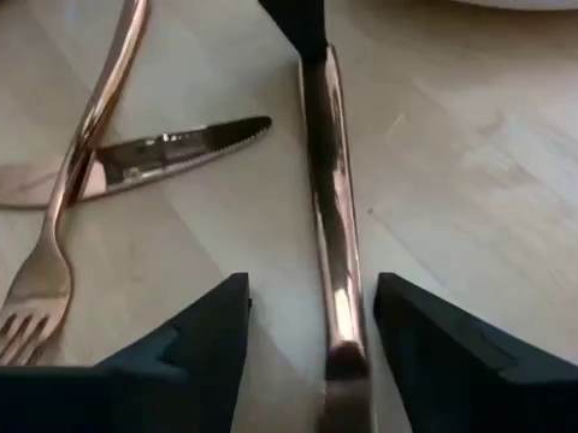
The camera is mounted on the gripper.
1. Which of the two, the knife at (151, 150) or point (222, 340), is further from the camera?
the knife at (151, 150)
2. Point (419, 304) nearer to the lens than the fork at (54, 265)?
yes
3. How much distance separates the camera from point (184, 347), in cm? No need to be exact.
6 centimetres
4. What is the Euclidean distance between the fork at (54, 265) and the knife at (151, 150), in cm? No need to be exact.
5 centimetres
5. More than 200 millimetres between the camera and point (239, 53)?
no
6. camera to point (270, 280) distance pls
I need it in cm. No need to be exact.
11 centimetres
